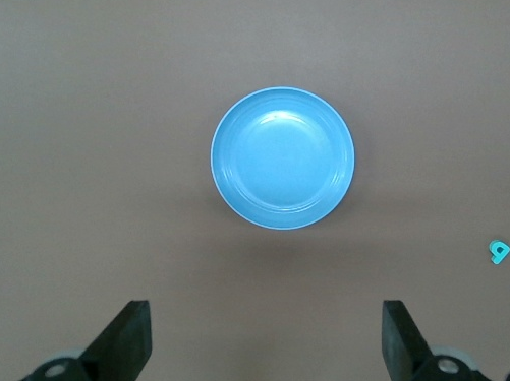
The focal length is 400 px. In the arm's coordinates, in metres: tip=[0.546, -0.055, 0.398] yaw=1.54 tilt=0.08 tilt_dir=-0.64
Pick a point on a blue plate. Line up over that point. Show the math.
Blue plate: at (282, 159)
Spot straight below the gripper: (297, 161)
Error right in the picture: about -0.022 m
Error up in the picture: about 0.003 m
Picture right, in the arm's axes = (cos(yaw), sin(yaw)) = (cos(1.54), sin(1.54)) = (0.031, 1.000)
Picture up, in the arm's axes = (-sin(yaw), cos(yaw)) = (-1.000, 0.031)
Move = error right * picture right + error up * picture up = -0.022 * (0.031, 1.000) + 0.003 * (-1.000, 0.031) = (-0.004, -0.022) m
Goal = tip + move = (0.546, -0.055) + (-0.004, -0.022) = (0.542, -0.077) m
Length of the move = sqrt((-0.004)^2 + (-0.022)^2) = 0.022 m
Already lined up (within 0.02 m)? 0.022 >= 0.02, so no
